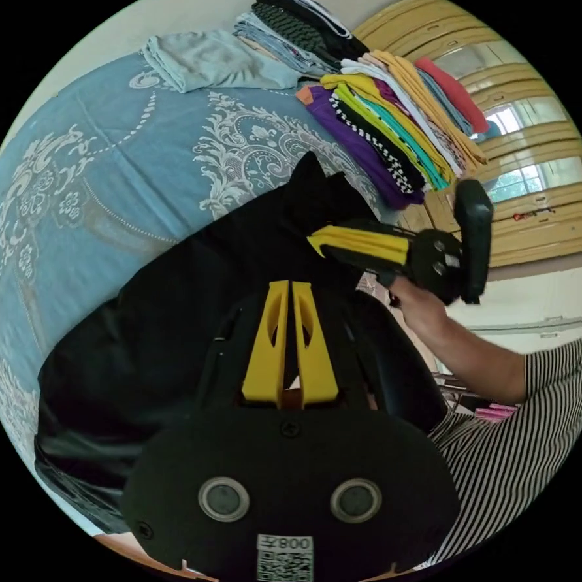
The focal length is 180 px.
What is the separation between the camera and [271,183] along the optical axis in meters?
0.293

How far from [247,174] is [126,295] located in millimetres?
267

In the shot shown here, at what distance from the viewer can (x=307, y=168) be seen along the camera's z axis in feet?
1.039

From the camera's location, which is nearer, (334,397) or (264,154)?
(334,397)

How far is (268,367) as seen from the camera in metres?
0.070

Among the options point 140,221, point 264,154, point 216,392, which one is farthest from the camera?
point 264,154

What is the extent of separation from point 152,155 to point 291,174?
256 mm

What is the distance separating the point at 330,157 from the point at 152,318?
1.615 feet

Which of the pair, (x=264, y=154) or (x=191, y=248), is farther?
(x=264, y=154)

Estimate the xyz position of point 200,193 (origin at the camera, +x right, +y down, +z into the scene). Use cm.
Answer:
(-14.0, -15.1, 24.0)

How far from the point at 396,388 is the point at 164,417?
0.419 metres

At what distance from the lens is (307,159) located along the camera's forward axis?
0.319 meters

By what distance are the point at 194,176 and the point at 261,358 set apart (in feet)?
0.986

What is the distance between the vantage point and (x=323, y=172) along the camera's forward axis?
13.32 inches

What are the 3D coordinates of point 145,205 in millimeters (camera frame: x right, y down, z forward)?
(-213, -125, 201)

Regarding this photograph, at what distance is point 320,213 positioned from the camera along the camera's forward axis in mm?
329

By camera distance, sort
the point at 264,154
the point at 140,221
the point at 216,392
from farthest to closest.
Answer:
the point at 264,154, the point at 140,221, the point at 216,392

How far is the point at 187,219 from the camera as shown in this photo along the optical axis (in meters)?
0.231

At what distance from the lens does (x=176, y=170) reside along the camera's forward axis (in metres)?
0.221

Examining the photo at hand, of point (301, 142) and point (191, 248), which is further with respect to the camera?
point (301, 142)

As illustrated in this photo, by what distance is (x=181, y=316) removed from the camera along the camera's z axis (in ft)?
0.703

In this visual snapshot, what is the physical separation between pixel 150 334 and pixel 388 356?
420 millimetres

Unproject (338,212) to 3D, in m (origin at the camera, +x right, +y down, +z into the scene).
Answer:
(0.097, -0.161, 0.350)
